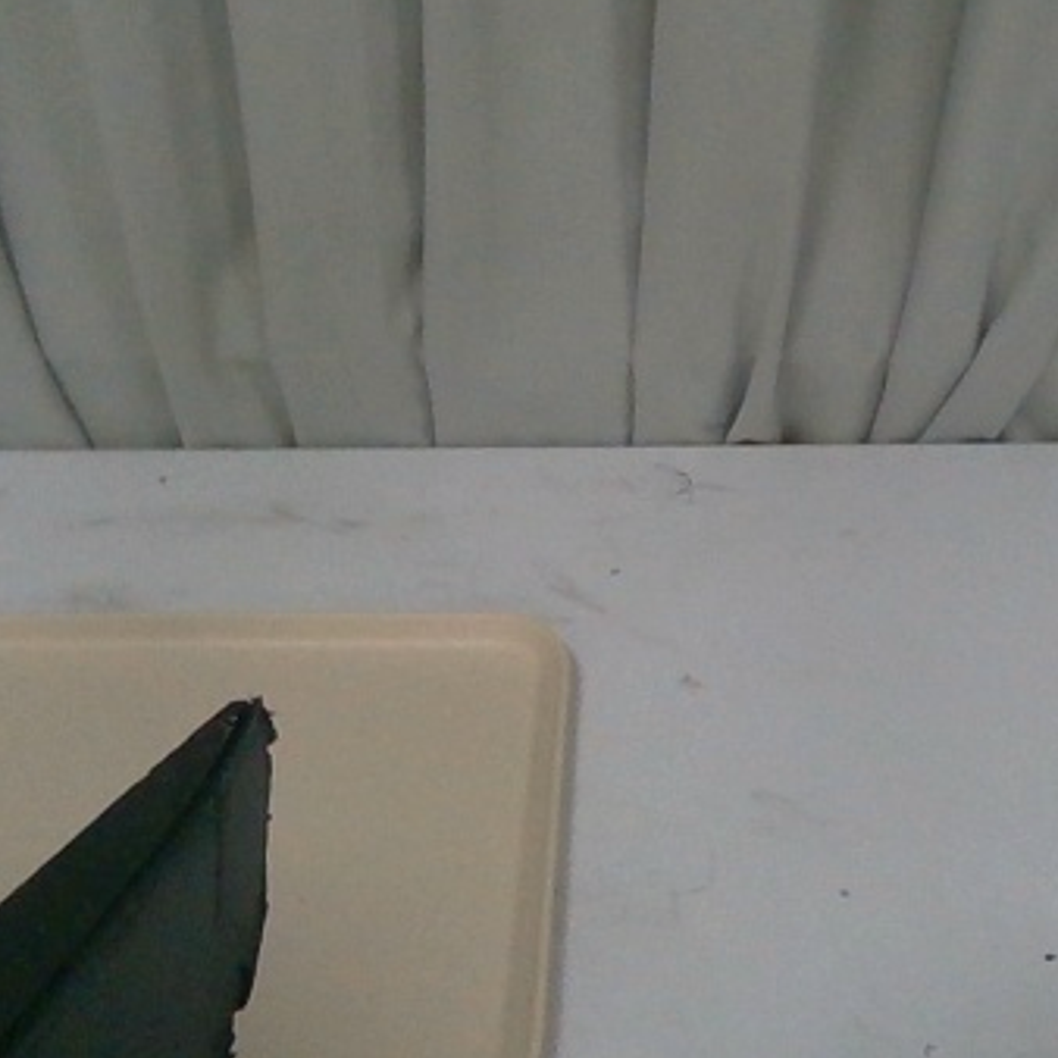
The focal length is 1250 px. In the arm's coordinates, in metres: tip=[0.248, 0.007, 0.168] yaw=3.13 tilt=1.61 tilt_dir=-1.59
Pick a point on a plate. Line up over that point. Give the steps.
Plate: pixel (408, 852)
Spot straight below the gripper: below the image
Error right in the image ≈ -0.084 m
Error up in the image ≈ 0.223 m
Image right, in the arm's axes = (cos(yaw), sin(yaw)) = (cos(3.13), sin(3.13)) = (-1.000, 0.012)
Image up, in the arm's axes = (-sin(yaw), cos(yaw)) = (-0.012, -1.000)
Move = error right × image right + error up × image up = -0.084 × (-1.000, 0.012) + 0.223 × (-0.012, -1.000) = (0.081, -0.224) m
Target = tip + move = (0.248, 0.007) + (0.081, -0.224) = (0.329, -0.217) m
Distance to move = √(0.081² + (-0.224)²) = 0.238 m
Already lined up (within 0.02 m)? 0.238 ≥ 0.02, so no
